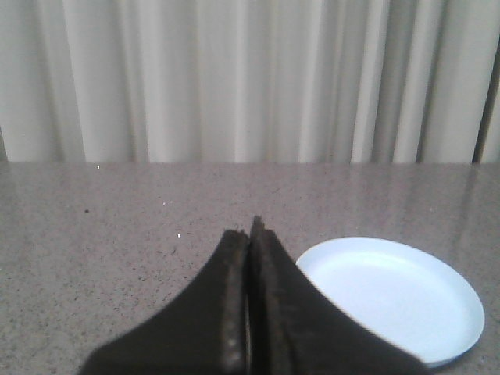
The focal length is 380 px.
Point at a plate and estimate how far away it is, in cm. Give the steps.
Position in the image: (391, 297)
Edges: (322, 242), (477, 341)
Size in pixels = √((477 − 322)² + (341 − 242)²) = 184 px
Actual size ≈ 18.6 cm
Distance = focal length × actual size ÷ size in pixels = 380 × 18.6 ÷ 184 = 38.4 cm
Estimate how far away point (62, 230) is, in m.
0.536
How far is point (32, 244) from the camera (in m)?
0.503
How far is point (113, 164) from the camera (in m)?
0.767
